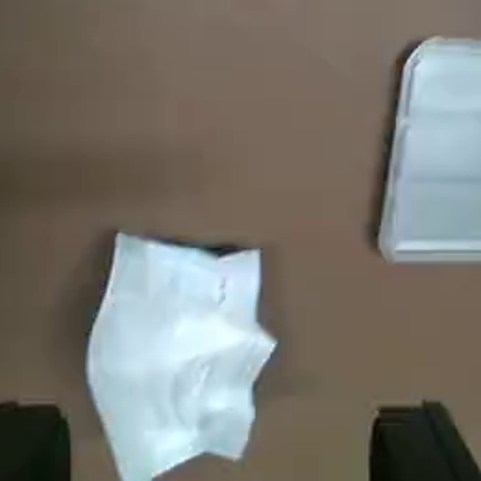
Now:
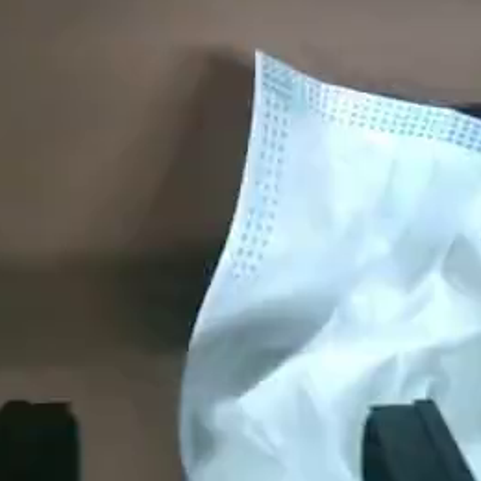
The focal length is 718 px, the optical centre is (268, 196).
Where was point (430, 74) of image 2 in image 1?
[201, 233]
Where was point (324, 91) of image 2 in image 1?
[145, 246]
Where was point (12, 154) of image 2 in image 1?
[33, 265]
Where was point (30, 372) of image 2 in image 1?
[37, 359]
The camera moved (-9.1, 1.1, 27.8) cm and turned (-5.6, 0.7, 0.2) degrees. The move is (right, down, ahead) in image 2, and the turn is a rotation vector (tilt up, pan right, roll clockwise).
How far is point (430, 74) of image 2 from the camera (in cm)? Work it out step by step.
In image 1: (201, 233)
Lens distortion: small
With the camera's turn undone = (201, 233) rotated by (5.6, -0.7, -0.2) degrees = (192, 163)
Disparity in x = 192 - 430 = -238 px
Pixels from centre = 192 - 268 = -76 px
Depth = (focal length × move right - pixels from centre × move ahead) / disparity = (718 × (-9.1) - (-76) × 27.8) / (-238) = (-6533.8 - (-2112.8)) / (-238) = -4421 / (-238) = 18.6 cm
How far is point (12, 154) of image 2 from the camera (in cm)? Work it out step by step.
In image 1: (33, 265)
Lens distortion: small
With the camera's turn undone = (33, 265) rotated by (5.6, -0.7, -0.2) degrees = (24, 196)
Disparity in y = 196 - 154 = 42 px
Pixels from centre = 196 - 196 = 0 px
Depth = (focal length × move down - pixels from centre × move ahead) / disparity = (718 × 1.1 - 0 × 27.8) / 42 = (789.8 - 0) / 42 = 789.8 / 42 = 18.8 cm
